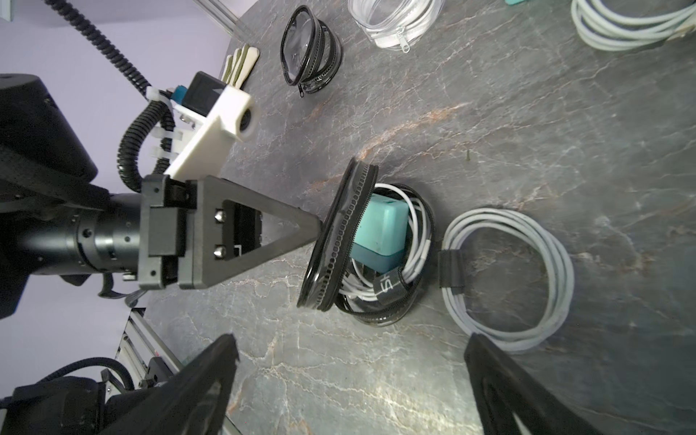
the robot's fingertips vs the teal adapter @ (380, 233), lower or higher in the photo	Lower.
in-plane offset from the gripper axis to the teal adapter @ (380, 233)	1.9 centimeters right; 0.2 centimeters up.
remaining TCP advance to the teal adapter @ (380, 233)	7.8 centimeters.
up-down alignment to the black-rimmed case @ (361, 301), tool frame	5.4 centimeters down.
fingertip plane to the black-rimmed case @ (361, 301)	7.7 centimeters.
